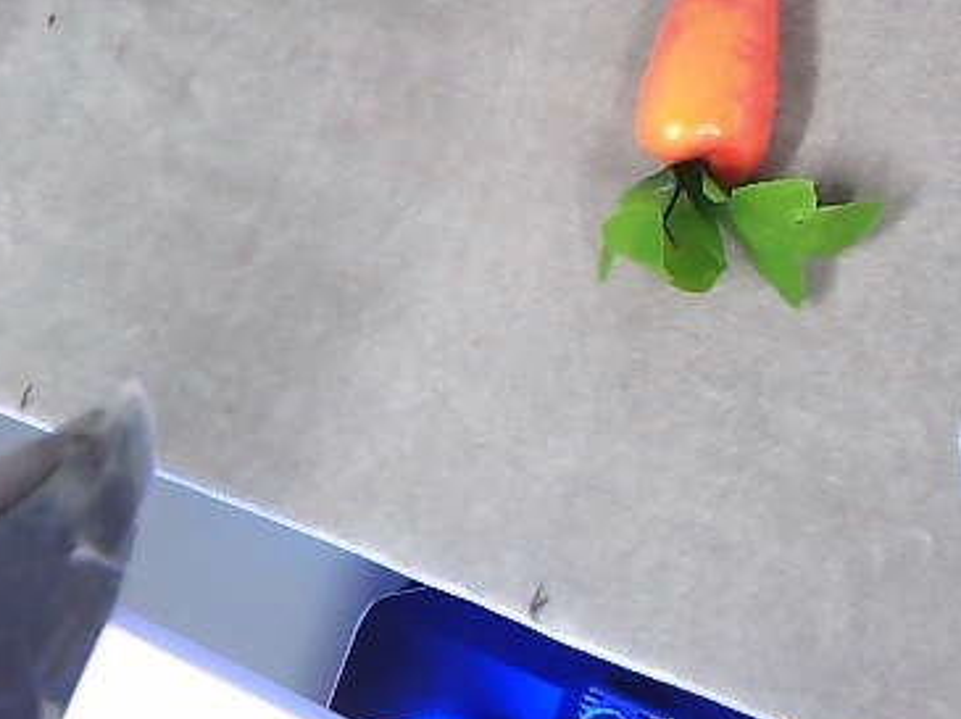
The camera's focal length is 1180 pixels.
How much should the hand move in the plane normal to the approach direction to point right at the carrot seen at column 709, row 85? 42 mm right, then 22 mm down
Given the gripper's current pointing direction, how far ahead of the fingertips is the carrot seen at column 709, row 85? 221 mm
